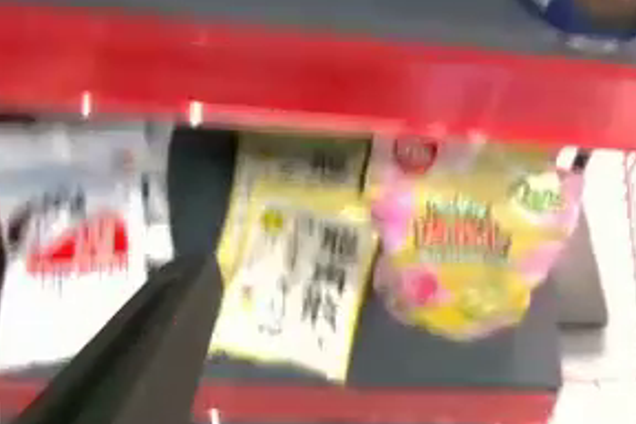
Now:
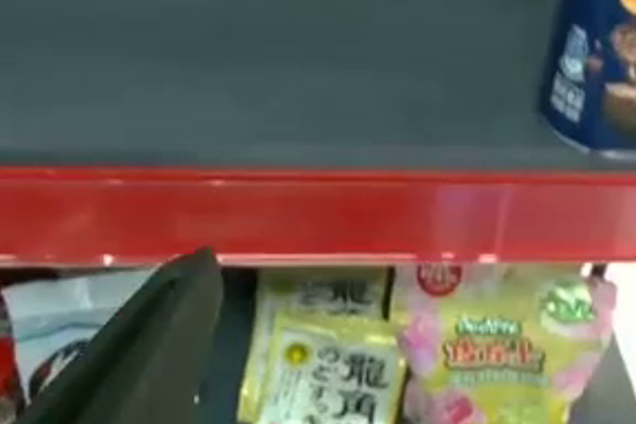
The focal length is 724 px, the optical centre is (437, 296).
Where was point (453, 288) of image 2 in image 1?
[428, 167]
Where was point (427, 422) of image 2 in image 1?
[393, 296]
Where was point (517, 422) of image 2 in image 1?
[480, 302]
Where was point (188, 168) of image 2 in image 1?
[168, 21]
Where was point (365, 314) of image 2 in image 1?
[341, 186]
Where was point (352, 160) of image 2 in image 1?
[328, 25]
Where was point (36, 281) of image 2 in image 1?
[15, 130]
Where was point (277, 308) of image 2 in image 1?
[255, 173]
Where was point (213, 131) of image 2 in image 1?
out of view
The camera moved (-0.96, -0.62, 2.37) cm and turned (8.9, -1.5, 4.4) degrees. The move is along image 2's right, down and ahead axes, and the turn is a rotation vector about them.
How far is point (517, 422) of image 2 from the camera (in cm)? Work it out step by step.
Match in image 1: (480, 302)
Lens distortion: small
Corrected for the turn = (480, 302) rotated by (-8.9, 1.5, -4.4) degrees = (504, 411)
Disparity in x = 504 - 517 = -13 px
Pixels from centre = 504 - 437 = 67 px
Depth = (focal length × move right - pixels from centre × move ahead) / disparity = (724 × (-0.96) - 67 × 2.37) / (-13) = (-695.04 - 158.79) / (-13) = -853.83 / (-13) = 65.7 cm
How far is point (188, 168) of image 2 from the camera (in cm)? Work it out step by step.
Match in image 1: (168, 21)
Lens distortion: small
Corrected for the turn = (168, 21) rotated by (-8.9, 1.5, -4.4) degrees = (185, 165)
Disparity in x = 185 - 188 = -3 px, too small to triangulate
Depth by eye ≈ 28.0 cm
